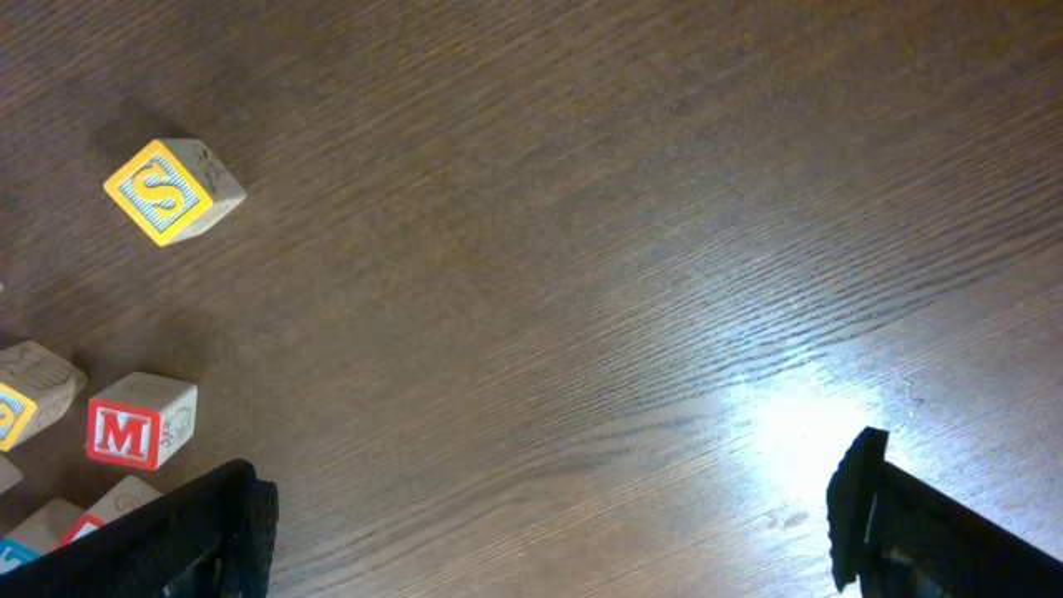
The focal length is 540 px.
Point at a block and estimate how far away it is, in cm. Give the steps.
Pixel: (175, 190)
Edges: (136, 223), (215, 154)
Apparent span = sqrt((215 - 136)^2 + (223 - 154)^2) = 105 px
Physical span ≈ 4.1 cm
Depth = focal length * physical span / apparent span = 540 * 4.1 / 105 = 21.1 cm
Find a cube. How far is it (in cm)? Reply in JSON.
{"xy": [42, 381], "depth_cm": 23.7}
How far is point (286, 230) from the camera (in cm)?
24.2
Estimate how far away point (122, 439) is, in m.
0.234
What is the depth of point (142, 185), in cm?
20.4
